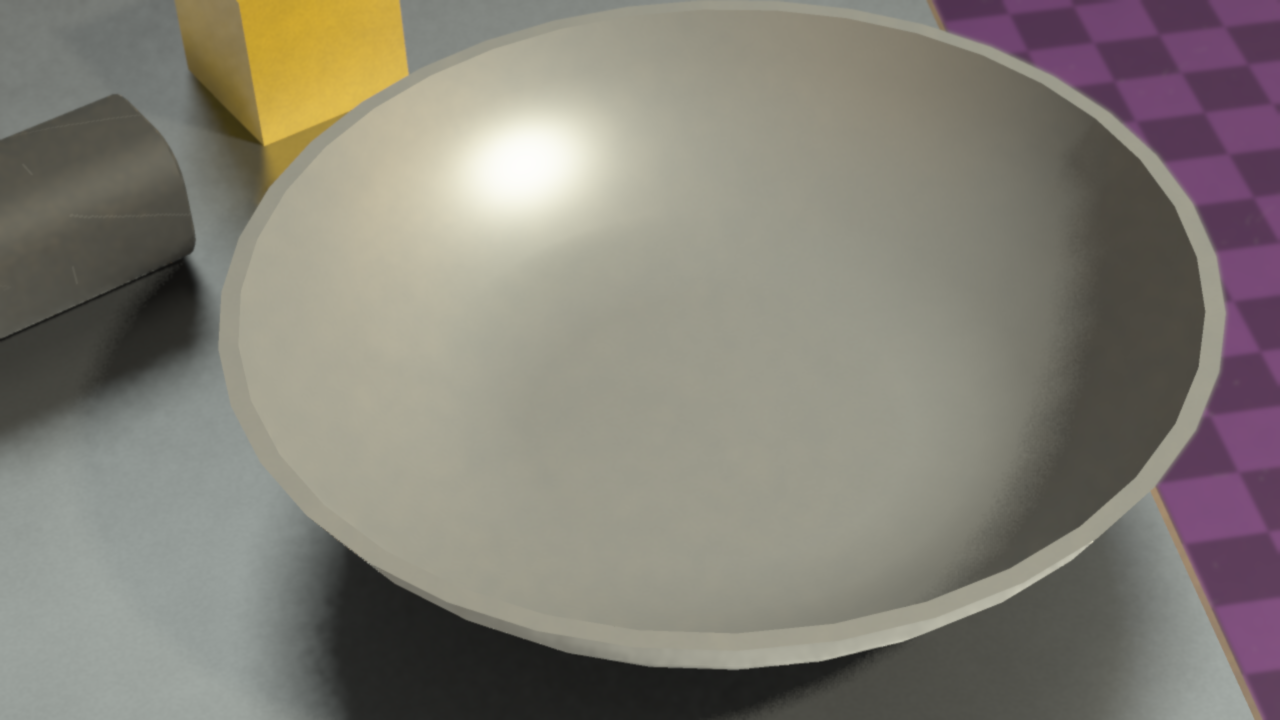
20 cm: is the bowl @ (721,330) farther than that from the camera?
yep
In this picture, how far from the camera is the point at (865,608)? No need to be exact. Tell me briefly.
34 cm from the camera.
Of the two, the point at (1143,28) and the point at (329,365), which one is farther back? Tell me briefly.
The point at (1143,28), by depth.
